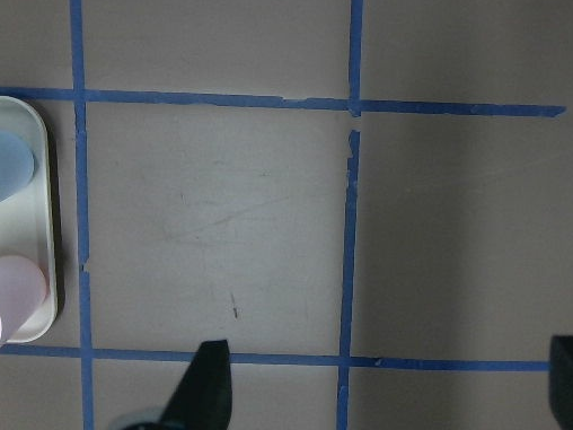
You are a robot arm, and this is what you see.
[INFO] fingertip offset to the pale blue cup: 28 centimetres to the left; 3 centimetres up; 26 centimetres forward
